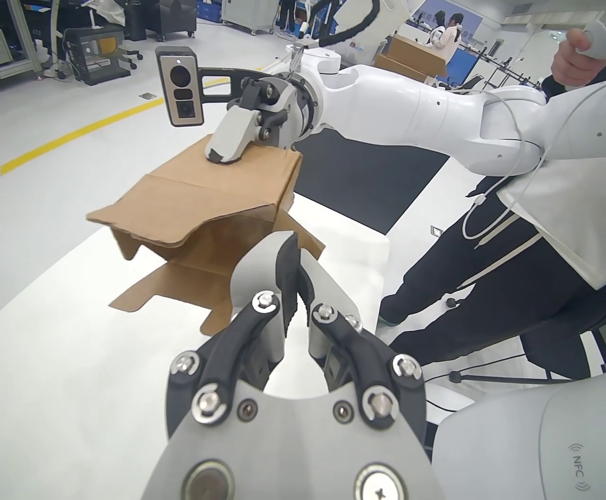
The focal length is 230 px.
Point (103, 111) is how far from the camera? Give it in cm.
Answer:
175.5
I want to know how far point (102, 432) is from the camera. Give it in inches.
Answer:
10.9
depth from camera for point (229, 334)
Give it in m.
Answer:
0.081
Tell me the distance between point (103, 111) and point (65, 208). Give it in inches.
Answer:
45.1
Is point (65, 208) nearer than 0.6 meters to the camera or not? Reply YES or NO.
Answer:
NO.
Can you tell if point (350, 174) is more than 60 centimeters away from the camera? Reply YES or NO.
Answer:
YES.
